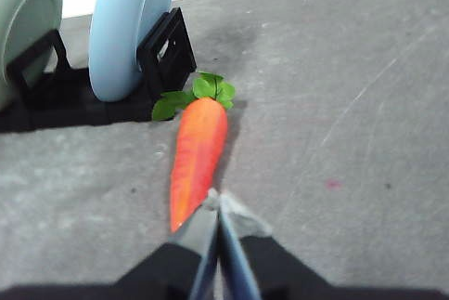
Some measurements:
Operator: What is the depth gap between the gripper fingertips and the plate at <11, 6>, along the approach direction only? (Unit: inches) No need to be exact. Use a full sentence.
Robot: Depth-wise, along the approach, the plate at <11, 6> lies in front of the fingers by 11 inches.
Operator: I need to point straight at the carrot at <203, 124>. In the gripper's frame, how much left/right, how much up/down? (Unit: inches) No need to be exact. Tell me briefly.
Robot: Shift 1 inch to the left and 2 inches down.
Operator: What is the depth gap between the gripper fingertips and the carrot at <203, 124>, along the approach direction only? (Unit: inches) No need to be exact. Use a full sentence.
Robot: Depth-wise, along the approach, the carrot at <203, 124> lies in front of the fingers by 8 inches.
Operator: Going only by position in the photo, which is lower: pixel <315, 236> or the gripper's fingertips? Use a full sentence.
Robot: In the photo, pixel <315, 236> appears lower than the gripper's fingertips.
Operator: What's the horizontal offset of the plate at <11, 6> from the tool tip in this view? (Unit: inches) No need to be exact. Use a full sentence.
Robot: In the left-right direction, the plate at <11, 6> is displaced from the claw by 8 inches to the left.
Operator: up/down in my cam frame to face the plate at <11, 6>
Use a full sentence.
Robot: In my own camera frame, to point at the plate at <11, 6> I have to go up.
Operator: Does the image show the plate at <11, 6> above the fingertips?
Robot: Yes.
